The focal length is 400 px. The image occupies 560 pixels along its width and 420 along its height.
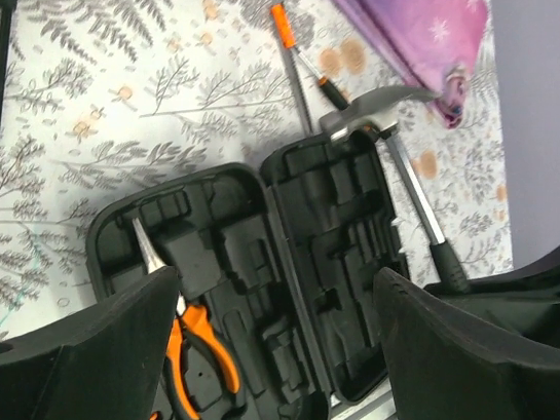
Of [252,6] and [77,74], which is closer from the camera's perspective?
[77,74]

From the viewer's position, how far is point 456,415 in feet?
0.255

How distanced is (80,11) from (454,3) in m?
0.479

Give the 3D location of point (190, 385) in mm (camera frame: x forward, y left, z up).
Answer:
(284, 65, -127)

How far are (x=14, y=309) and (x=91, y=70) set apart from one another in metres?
0.164

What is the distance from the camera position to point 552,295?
244 mm

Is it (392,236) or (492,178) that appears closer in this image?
(392,236)

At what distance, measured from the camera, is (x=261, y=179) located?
1.043 feet

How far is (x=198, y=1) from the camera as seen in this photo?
332 mm

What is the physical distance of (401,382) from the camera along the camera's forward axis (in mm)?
113

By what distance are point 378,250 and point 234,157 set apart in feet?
0.592

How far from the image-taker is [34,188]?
251mm

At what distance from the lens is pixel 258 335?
33.4cm

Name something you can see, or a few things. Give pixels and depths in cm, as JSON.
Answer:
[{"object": "case", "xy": [312, 252], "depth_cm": 36.1}]

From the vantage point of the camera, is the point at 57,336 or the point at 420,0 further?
the point at 420,0

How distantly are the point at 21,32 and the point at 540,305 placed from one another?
0.371m

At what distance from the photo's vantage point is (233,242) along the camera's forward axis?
12.09 inches

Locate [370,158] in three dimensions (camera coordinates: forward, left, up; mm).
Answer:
(414, -93, 53)
